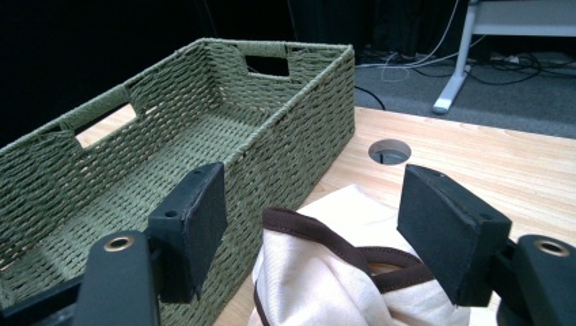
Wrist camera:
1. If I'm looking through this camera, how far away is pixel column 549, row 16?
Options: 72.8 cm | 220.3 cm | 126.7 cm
126.7 cm
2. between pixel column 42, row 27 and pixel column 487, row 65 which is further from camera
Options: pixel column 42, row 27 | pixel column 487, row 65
pixel column 487, row 65
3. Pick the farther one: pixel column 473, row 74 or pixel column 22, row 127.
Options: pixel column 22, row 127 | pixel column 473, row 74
pixel column 473, row 74
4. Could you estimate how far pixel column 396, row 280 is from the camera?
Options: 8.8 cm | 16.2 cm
16.2 cm
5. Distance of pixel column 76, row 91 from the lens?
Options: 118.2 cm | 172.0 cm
118.2 cm
